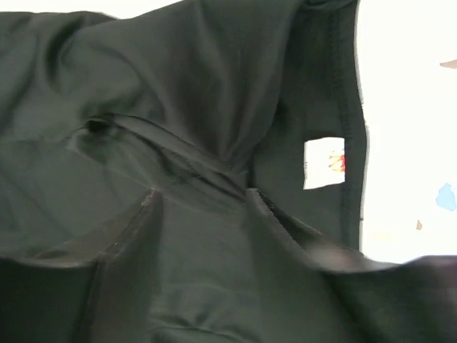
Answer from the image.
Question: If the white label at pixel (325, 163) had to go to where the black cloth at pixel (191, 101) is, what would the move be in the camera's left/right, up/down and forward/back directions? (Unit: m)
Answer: left 0.080 m, up 0.034 m, back 0.020 m

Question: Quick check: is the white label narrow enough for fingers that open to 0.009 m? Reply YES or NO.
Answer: NO

